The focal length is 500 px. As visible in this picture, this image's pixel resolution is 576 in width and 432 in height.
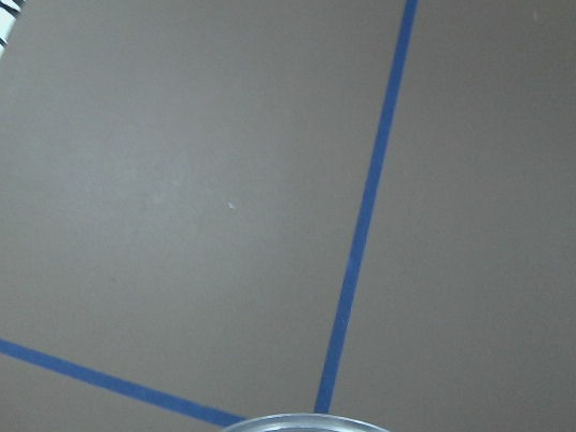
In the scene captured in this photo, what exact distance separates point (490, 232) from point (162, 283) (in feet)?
0.818

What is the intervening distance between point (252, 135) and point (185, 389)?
0.209 m

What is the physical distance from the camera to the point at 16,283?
1.362ft

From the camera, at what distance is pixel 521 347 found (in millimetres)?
332

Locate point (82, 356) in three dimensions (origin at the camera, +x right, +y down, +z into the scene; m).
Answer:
(-0.159, 0.109, 0.383)

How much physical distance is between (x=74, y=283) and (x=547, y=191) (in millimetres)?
371

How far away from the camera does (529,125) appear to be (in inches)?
15.03

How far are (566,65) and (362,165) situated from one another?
0.175m

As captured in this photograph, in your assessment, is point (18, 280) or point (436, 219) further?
point (18, 280)

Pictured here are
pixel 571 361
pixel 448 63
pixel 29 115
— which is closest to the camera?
pixel 571 361

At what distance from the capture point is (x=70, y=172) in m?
0.446

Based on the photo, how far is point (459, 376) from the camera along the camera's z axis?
1.090ft

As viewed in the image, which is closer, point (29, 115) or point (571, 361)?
point (571, 361)

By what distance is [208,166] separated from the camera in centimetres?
42.1

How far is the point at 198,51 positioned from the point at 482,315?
33.2 cm

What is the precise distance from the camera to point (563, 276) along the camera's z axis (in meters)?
0.342

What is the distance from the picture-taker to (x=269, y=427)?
19.1 cm

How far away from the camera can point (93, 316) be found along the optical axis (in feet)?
1.288

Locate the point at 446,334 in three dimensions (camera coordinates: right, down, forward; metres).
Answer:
(0.108, 0.081, 0.343)

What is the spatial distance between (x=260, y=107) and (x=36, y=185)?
215 mm

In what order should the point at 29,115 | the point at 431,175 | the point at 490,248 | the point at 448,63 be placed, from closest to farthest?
the point at 490,248, the point at 431,175, the point at 448,63, the point at 29,115

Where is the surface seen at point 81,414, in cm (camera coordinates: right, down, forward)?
(-15.4, 14.8, 36.7)

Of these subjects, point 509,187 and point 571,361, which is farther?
point 509,187
